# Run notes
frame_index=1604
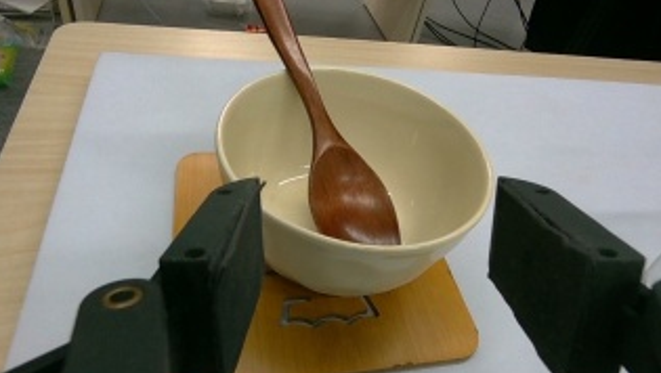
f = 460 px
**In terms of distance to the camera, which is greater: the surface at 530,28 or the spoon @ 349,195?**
the surface at 530,28

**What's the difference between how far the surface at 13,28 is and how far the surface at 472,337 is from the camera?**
approximately 49.3 inches

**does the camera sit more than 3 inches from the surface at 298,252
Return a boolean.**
true

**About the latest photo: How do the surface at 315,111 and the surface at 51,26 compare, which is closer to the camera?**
the surface at 315,111

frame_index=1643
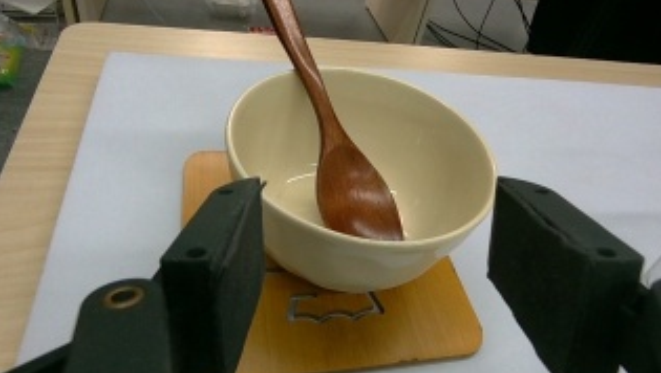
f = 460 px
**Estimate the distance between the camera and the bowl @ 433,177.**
approximately 9.5 inches

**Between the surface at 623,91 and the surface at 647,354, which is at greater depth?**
the surface at 623,91

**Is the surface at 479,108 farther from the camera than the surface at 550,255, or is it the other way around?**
the surface at 479,108

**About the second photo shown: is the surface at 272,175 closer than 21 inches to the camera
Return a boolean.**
true

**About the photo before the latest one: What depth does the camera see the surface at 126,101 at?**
approximately 11.8 inches

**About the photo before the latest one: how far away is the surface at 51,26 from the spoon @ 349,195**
approximately 66.9 inches

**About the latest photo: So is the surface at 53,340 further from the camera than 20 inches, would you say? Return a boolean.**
false

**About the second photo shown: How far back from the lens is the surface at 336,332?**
approximately 8.1 inches

